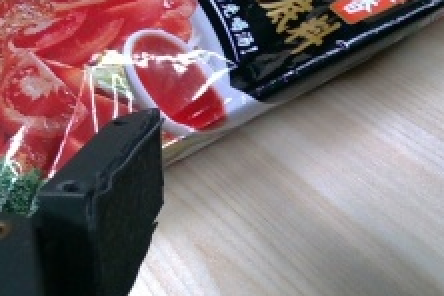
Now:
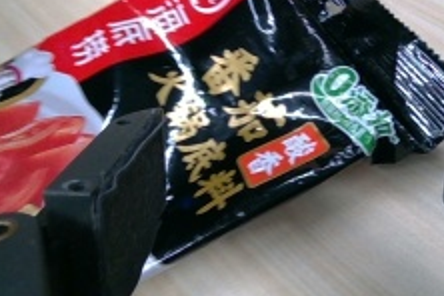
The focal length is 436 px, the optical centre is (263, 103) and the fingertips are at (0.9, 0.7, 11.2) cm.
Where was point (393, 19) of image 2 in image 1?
out of view
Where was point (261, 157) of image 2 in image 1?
[356, 0]
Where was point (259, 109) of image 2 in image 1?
out of view
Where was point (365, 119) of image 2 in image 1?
out of view
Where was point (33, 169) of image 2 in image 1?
[109, 19]
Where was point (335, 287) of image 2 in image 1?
[441, 138]
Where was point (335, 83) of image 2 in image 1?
out of view
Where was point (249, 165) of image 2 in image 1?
[344, 7]
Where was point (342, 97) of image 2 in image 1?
out of view
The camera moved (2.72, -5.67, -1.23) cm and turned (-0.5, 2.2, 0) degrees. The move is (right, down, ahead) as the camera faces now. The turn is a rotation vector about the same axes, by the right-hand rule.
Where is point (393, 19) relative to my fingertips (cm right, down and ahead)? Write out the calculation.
Same point in image 1: out of view, so can't triangulate
Depth by eye ≈ 17.0 cm
Right of the camera = (x - centre x) × depth / focal length = (393 - 263) × 17.0 / 436 = 5.1 cm
Down from the camera = (y - centre y) × depth / focal length = (19 - 103) × 17.0 / 436 = -3.3 cm
From the fingertips = (right, down, depth) - fingertips = (5.1, -3.3, 17.0) - (0.9, 0.7, 11.2) = (4.2, -4.0, 5.8) cm
Is that point where the fingertips would close? no
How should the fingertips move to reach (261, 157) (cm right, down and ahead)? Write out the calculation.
Same point in image 1: (356, 0)
Lens distortion: small
Corrected for the turn = (356, 0) rotated by (0.5, -2.2, 0) degrees = (339, -3)
Disparity in y = -3 - 157 = -160 px
Pixels from centre = -3 - 103 = -106 px
Depth = (focal length × move down - pixels from centre × move ahead) / disparity = (436 × (-5.67) - (-106) × (-1.23)) / (-160) = (-2472.12 - 130.38) / (-160) = -2602.5 / (-160) = 16.3 cm
Right of the camera = (x - centre x) × depth / focal length = (261 - 263) × 16.3 / 436 = -0.1 cm
Down from the camera = (y - centre y) × depth / focal length = (157 - 103) × 16.3 / 436 = 2.0 cm
From the fingertips = (right, down, depth) - fingertips = (-0.1, 2.0, 16.3) - (0.9, 0.7, 11.2) = (-1.0, 1.3, 5.1) cm
Is that point where the fingertips would close? no
